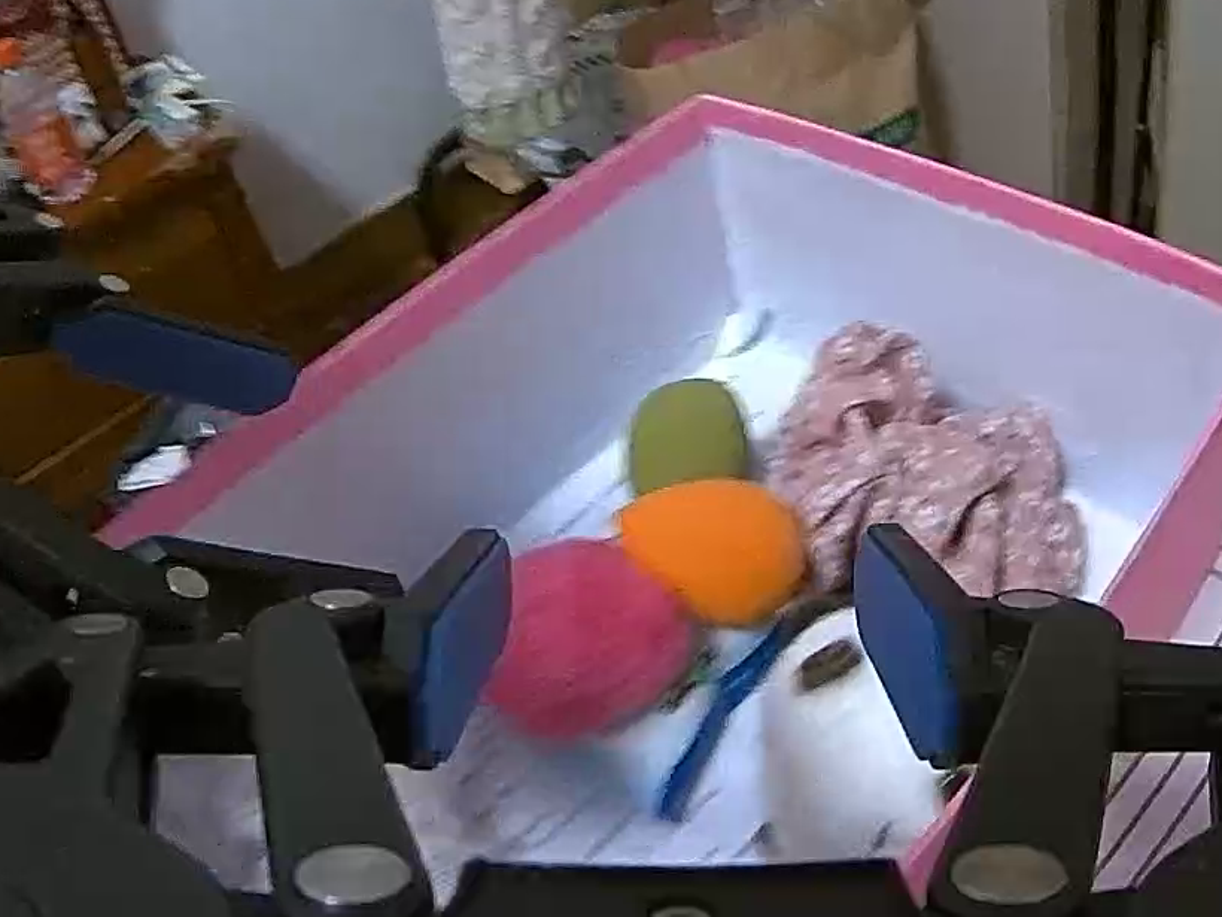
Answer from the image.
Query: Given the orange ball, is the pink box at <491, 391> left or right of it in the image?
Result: left
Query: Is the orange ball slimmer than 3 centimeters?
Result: nope
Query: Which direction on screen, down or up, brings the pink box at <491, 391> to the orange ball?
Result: down
